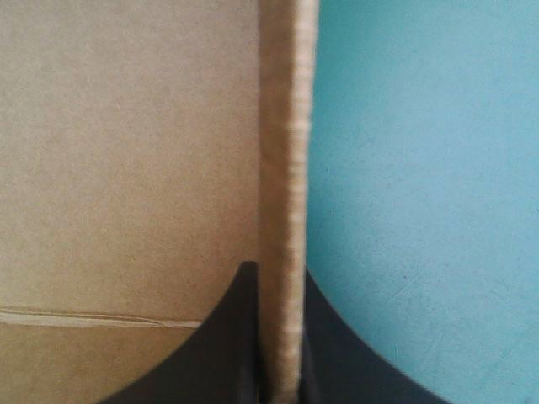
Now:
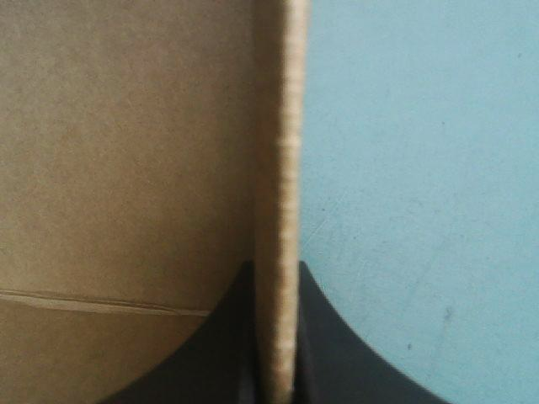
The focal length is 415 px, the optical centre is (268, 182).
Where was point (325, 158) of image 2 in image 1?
[411, 229]
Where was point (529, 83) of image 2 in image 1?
out of view
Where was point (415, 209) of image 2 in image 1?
[500, 292]
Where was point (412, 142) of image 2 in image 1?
[502, 225]
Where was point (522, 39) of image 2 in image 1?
out of view
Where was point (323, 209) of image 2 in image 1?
[405, 276]
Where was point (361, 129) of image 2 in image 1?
[450, 206]
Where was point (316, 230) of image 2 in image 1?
[395, 294]
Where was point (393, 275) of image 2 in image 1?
[470, 353]
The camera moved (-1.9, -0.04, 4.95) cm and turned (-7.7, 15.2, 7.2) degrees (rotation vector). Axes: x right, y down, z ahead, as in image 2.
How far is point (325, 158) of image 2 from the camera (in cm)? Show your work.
In image 1: (411, 229)
Lens distortion: small
Corrected for the turn = (411, 229) rotated by (7.7, -15.2, -7.2) degrees = (296, 161)
Shift in x = 296 - 325 = -29 px
Pixels from centre = 296 - 268 = 28 px
Depth = (focal length × move right - pixels from centre × move ahead) / shift = (415 × (-1.9) - 28 × 4.95) / (-29) = (-788.5 - 138.6) / (-29) = -927.1 / (-29) = 32.0 cm
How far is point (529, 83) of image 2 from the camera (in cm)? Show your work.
In image 1: out of view, so can't triangulate
Depth ≈ 33.2 cm
